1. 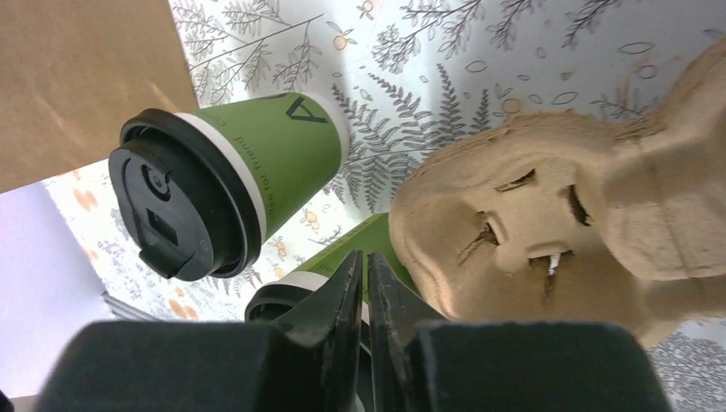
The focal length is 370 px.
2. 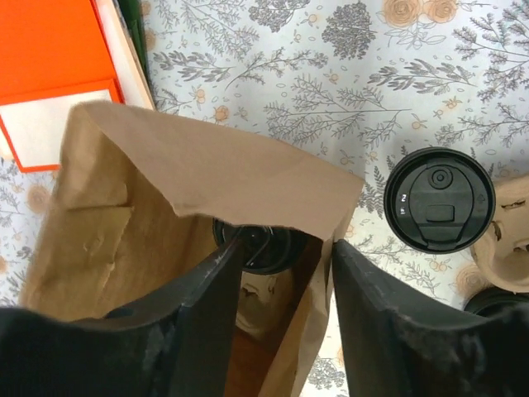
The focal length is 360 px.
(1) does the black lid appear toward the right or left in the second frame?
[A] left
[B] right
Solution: B
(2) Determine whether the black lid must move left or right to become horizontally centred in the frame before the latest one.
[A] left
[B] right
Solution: B
